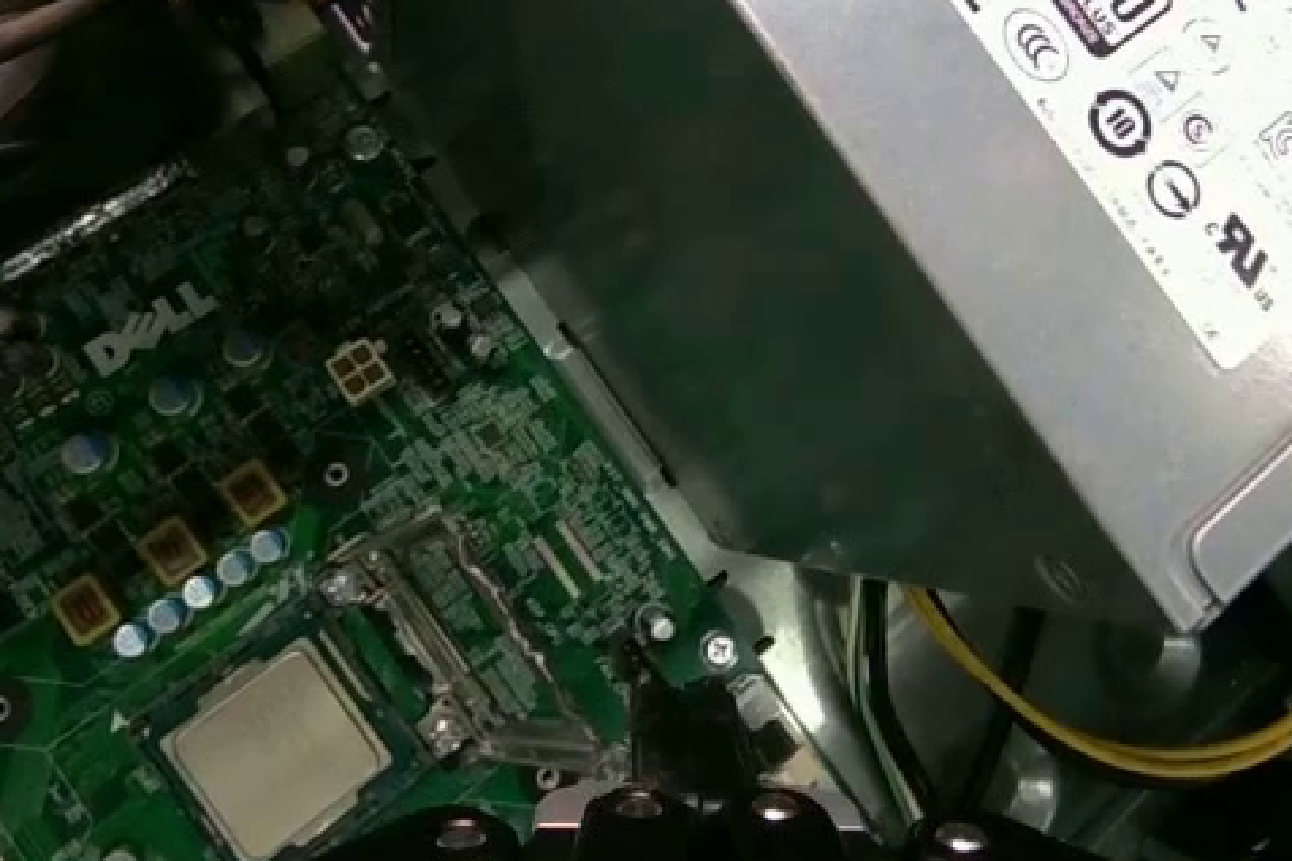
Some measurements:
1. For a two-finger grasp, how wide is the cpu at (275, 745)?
0.033 m
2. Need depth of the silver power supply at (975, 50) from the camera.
0.102 m
